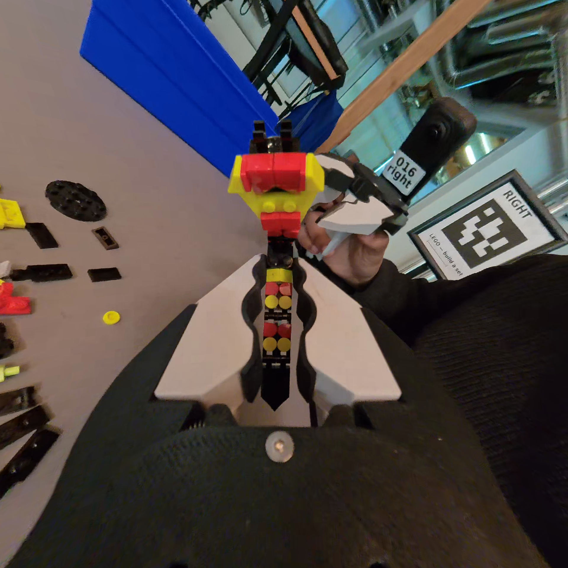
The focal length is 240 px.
From the lens, the point at (x=461, y=77) is about 9.5 feet away.
The distance from the camera to the point at (x=388, y=86) comes out to 7.2 feet.
Of the point at (x=382, y=118) and the point at (x=267, y=67), nearest the camera position is the point at (x=267, y=67).
The distance from the camera to the point at (x=337, y=12) is 14.4 feet.
The distance between the lens and the point at (x=374, y=328) is 0.3 feet.
The estimated distance from the point at (x=374, y=328) to the point at (x=337, y=12) is 21.9 feet.
